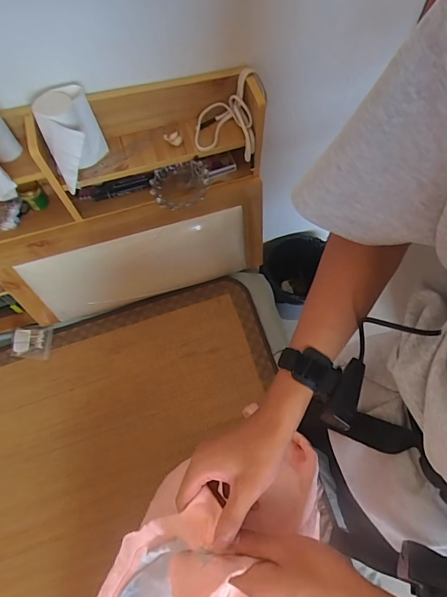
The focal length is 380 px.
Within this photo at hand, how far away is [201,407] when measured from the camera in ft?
3.188

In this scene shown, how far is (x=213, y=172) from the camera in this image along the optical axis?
2.767 feet

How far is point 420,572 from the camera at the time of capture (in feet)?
1.014

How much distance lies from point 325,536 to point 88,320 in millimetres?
788

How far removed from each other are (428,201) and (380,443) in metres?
0.240

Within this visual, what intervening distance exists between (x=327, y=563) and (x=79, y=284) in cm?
79.0

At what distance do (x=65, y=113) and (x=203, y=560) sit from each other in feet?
2.185

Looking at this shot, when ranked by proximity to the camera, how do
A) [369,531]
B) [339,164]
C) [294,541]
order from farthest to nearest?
1. [369,531]
2. [294,541]
3. [339,164]

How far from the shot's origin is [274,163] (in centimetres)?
108.6

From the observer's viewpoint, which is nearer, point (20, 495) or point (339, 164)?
point (339, 164)

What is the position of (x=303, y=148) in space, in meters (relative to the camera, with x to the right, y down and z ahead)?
(0.227, -0.423, 1.059)

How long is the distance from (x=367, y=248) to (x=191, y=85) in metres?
0.538

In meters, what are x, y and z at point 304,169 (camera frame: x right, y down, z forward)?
(0.245, -0.388, 1.132)

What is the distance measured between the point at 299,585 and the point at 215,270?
0.818m

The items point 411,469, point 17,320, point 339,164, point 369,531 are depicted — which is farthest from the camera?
point 17,320

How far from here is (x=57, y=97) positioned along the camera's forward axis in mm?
624

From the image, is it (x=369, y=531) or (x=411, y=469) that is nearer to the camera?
(x=411, y=469)

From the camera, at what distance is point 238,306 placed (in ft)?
3.468

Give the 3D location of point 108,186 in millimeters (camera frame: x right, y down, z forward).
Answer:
(-251, -244, 817)

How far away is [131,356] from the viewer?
100.8cm

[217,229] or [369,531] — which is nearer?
[369,531]

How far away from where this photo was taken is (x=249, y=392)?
0.970 m

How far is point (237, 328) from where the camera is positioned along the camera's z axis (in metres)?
1.031
